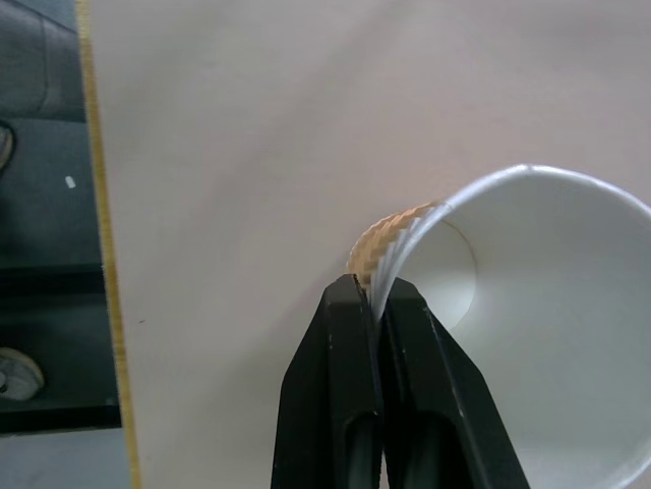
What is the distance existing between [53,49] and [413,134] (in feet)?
1.140

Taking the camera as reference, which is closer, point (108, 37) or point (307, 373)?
point (307, 373)

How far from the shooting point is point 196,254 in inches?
6.60

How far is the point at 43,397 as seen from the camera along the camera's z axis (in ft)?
2.901

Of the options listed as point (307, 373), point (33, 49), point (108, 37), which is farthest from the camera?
point (33, 49)

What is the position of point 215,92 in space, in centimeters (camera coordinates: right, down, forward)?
(-4.1, -5.7, 15.4)

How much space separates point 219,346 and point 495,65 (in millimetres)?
169

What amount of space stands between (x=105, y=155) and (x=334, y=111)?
0.091 meters

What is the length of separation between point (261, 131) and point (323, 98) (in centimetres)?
2.8

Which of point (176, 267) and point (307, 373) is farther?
point (176, 267)

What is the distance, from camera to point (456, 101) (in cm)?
16.9

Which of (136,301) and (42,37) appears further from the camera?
(42,37)

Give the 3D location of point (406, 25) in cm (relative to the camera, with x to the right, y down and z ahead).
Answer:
(3.4, -8.6, 15.9)

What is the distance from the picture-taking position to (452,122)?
17.1 centimetres

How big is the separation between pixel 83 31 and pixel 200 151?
0.188ft

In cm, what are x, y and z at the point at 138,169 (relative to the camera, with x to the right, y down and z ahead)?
(-7.1, -2.8, 15.7)

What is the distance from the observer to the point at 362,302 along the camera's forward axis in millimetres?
74

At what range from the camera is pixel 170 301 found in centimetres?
17.1

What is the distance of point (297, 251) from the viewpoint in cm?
17.3

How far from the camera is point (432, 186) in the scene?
176mm

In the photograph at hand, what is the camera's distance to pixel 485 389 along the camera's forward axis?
63 millimetres

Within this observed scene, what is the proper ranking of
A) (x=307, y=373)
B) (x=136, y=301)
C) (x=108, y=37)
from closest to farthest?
(x=307, y=373) → (x=108, y=37) → (x=136, y=301)

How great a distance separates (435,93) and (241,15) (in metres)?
0.082
